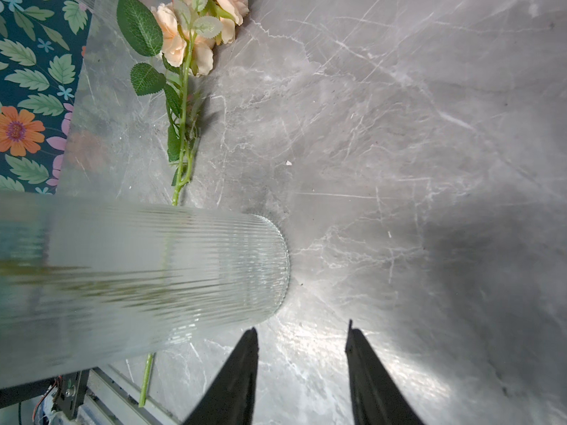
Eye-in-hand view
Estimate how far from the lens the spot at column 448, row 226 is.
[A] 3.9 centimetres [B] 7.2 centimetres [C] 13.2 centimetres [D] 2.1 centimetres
C
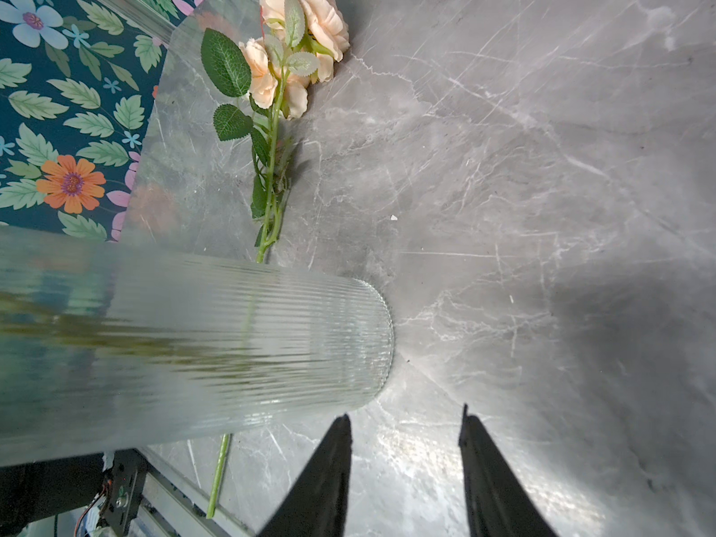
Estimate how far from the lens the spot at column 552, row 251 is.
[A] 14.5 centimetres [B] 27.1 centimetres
A
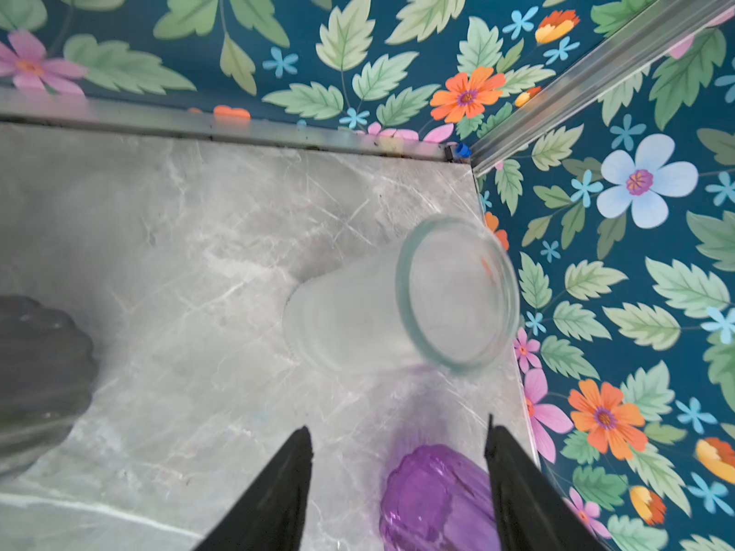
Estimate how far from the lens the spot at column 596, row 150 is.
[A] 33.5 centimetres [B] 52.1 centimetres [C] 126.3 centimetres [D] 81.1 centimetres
A
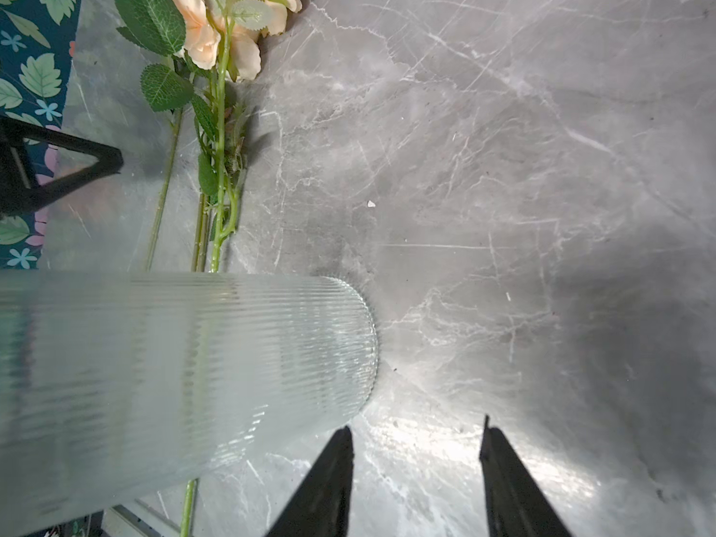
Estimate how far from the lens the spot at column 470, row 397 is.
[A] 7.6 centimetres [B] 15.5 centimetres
B
